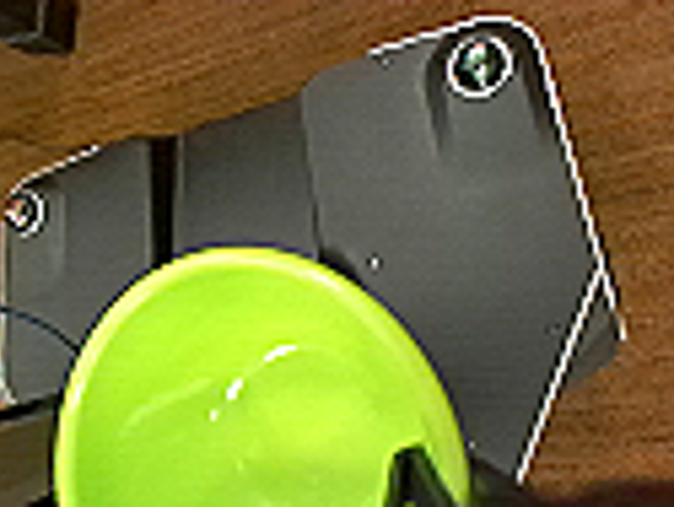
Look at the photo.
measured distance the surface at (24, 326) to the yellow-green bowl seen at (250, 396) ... 21.3 in
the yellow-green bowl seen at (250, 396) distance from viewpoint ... 6.7 in
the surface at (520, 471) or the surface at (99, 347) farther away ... the surface at (520, 471)
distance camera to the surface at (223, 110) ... 25.6 in
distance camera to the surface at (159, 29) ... 32.9 in
